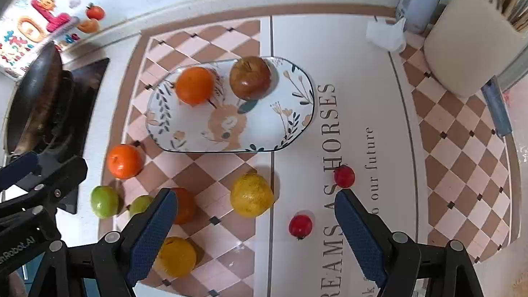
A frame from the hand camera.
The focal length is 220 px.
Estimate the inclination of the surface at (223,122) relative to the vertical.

88 degrees

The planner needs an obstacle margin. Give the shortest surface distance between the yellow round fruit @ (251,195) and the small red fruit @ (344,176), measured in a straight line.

9 centimetres

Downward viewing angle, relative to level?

74 degrees

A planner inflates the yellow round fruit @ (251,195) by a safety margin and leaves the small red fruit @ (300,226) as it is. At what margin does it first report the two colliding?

3 centimetres

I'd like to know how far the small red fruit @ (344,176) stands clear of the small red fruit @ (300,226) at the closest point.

6 centimetres

